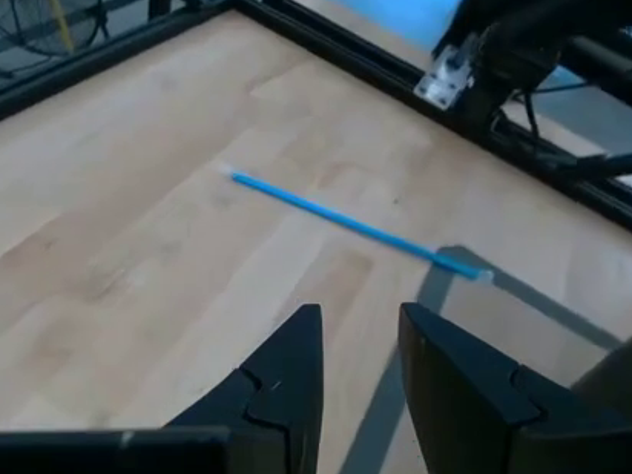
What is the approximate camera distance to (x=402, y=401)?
0.38m

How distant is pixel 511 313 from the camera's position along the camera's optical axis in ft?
1.55

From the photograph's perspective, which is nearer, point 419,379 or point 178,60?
point 419,379

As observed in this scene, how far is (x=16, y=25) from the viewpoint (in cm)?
168.0

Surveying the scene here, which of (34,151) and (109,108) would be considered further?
(109,108)

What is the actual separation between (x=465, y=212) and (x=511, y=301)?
0.380 feet

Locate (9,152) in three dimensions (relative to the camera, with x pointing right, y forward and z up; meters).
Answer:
(-0.259, 0.415, 0.072)

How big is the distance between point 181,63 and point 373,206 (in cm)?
27.9

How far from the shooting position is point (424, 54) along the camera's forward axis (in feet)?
2.49

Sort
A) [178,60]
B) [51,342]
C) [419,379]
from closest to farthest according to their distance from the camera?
[419,379], [51,342], [178,60]

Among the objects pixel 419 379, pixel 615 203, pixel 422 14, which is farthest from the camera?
pixel 422 14

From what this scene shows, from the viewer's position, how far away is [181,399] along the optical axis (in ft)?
1.08

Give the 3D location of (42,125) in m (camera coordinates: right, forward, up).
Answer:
(-0.249, 0.446, 0.102)

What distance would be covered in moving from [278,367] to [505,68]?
0.63 meters

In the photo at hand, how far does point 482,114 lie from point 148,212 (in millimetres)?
443

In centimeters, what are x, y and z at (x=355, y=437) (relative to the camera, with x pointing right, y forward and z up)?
(2.8, 35.0, -14.1)

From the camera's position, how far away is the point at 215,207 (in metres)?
0.45

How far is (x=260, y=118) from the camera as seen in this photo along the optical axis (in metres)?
0.55

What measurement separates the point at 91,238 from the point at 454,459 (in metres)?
0.37

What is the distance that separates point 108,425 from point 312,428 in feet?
0.89

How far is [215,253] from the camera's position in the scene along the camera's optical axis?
1.360 feet

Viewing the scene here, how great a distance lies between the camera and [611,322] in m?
0.51
